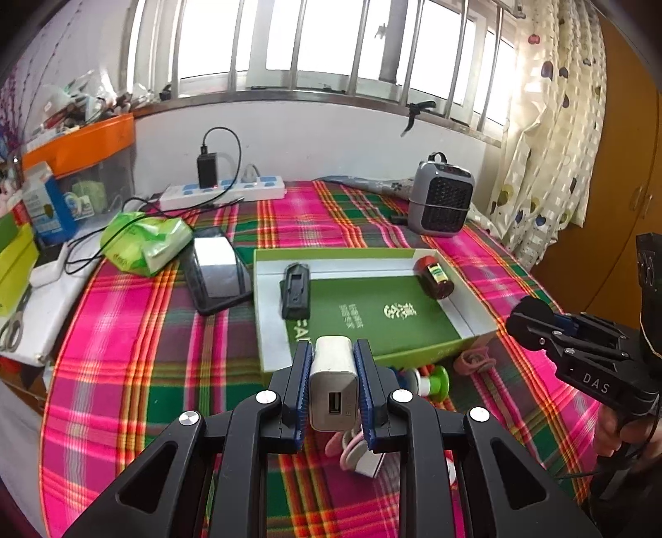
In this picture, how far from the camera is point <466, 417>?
The depth is 61 millimeters.

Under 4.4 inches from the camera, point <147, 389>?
No

